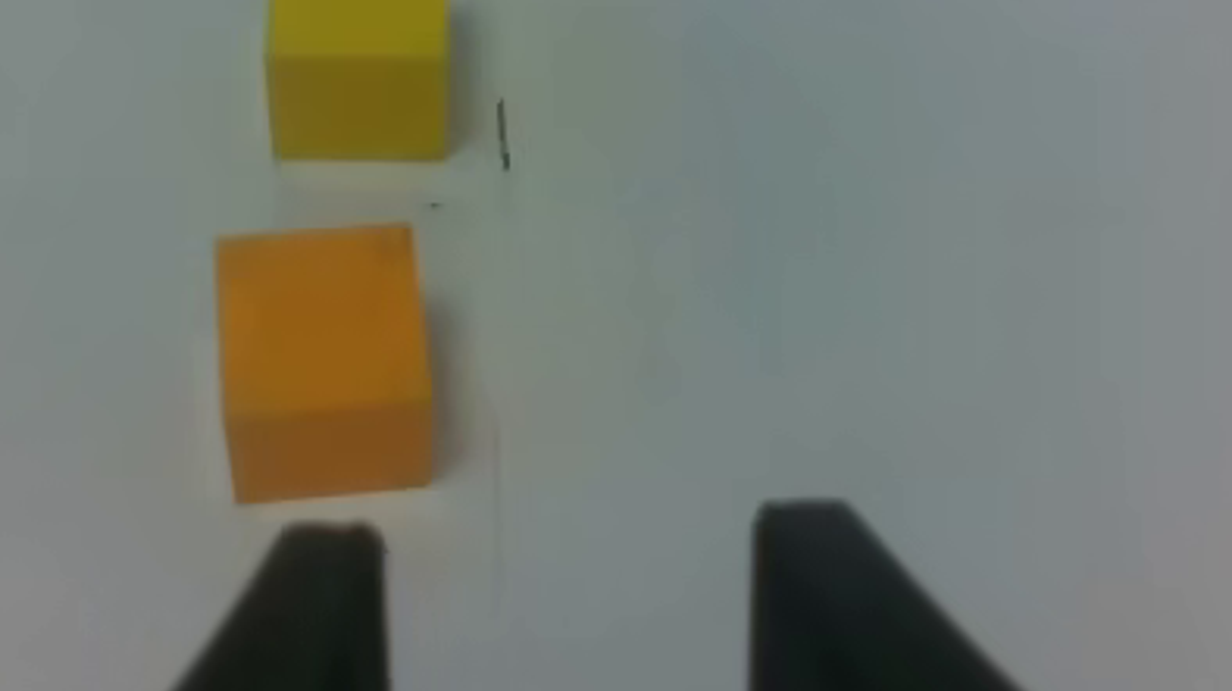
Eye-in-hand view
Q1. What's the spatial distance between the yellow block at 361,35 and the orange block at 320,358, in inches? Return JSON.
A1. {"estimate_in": 2.9}

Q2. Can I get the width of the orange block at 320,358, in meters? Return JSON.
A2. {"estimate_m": 0.039}

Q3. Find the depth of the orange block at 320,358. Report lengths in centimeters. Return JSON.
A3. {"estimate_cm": 35.9}

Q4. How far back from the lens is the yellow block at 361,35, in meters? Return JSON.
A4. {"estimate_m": 0.398}

